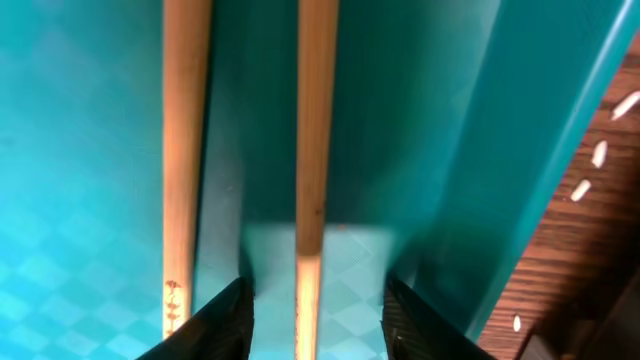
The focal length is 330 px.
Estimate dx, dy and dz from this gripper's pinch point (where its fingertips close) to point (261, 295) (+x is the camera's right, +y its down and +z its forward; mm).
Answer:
(-16, 0, 2)

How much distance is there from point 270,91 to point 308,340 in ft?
0.240

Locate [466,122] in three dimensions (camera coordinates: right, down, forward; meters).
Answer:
(0.032, -0.012, 0.070)

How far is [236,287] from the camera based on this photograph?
0.278 ft

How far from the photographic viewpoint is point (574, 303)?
9.3 cm

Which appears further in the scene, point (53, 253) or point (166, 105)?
point (53, 253)

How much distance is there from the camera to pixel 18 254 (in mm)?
93

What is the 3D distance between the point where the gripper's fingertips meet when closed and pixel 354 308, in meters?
0.013

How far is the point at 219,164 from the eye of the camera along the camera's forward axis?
0.255 ft

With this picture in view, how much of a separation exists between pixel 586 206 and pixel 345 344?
0.258 feet

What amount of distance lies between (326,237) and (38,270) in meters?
0.087

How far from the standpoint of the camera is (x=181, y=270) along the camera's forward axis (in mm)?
87

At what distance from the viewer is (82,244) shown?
0.090 m

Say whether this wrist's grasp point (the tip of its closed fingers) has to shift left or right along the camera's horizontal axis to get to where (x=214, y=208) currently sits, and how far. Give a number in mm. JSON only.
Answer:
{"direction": "left", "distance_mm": 26}

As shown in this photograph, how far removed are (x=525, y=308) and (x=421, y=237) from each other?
45mm

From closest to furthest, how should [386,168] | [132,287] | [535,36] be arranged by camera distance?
[535,36], [386,168], [132,287]

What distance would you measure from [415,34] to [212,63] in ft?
0.135

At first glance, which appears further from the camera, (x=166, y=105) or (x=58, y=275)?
(x=58, y=275)

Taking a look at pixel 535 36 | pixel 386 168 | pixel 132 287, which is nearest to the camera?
pixel 535 36

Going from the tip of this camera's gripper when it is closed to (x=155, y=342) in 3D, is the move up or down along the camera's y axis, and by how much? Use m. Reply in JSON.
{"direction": "down", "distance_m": 0.020}

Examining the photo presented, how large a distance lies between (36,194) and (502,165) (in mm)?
112

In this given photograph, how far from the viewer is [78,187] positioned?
0.268 ft

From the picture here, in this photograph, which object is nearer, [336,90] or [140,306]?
[336,90]

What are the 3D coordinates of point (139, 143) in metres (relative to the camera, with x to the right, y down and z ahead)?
(-0.042, -0.008, 0.076)

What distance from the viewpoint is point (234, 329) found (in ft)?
0.253

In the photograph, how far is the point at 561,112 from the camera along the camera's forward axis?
0.054 metres

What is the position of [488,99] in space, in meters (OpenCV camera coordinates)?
(0.035, -0.016, 0.065)
